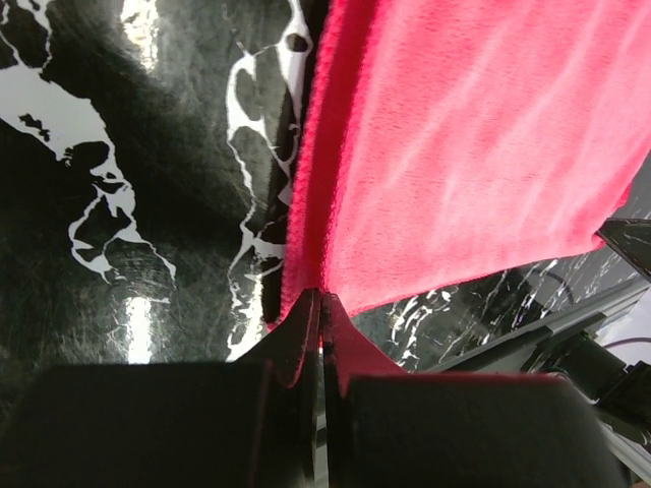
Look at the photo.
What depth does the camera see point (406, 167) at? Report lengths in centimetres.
15.3 cm
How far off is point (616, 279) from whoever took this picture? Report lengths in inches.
20.1 in
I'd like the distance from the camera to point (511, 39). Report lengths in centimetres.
14.7 cm
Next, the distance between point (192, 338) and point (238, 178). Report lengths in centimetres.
6.5 cm
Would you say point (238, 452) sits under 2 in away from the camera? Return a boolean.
true
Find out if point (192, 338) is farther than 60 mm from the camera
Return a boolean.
true
